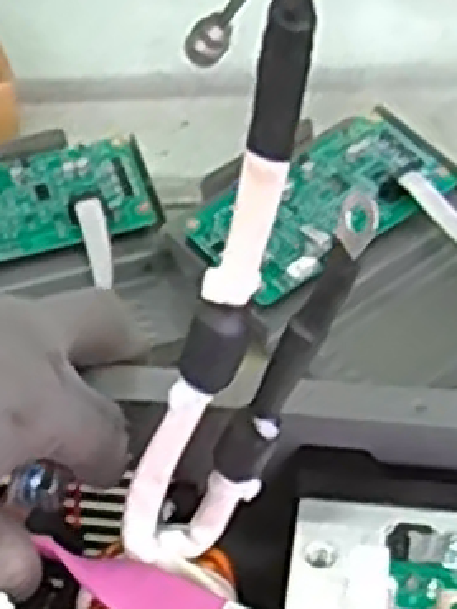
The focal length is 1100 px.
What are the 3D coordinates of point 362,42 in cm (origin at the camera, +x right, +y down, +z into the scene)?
(10.3, -20.4, 92.9)

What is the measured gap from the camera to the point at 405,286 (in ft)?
1.927

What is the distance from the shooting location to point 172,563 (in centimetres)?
32.8

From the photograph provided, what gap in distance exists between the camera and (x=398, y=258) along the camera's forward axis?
1.942 feet

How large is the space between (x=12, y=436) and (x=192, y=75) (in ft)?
1.661

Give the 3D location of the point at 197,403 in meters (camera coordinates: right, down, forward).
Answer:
(-0.008, 0.026, 0.291)

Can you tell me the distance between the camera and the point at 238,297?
0.268 metres

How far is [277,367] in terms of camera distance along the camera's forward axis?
0.911 ft

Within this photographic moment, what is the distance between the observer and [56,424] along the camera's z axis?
29.3 cm

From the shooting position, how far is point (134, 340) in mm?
346

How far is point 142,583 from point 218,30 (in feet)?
1.538

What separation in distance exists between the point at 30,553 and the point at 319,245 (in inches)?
11.06

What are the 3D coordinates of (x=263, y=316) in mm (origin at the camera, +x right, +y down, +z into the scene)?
(17, 7, 557)

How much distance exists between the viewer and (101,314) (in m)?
0.328

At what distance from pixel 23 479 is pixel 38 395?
60 millimetres

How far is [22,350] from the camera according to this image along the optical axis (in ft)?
0.948
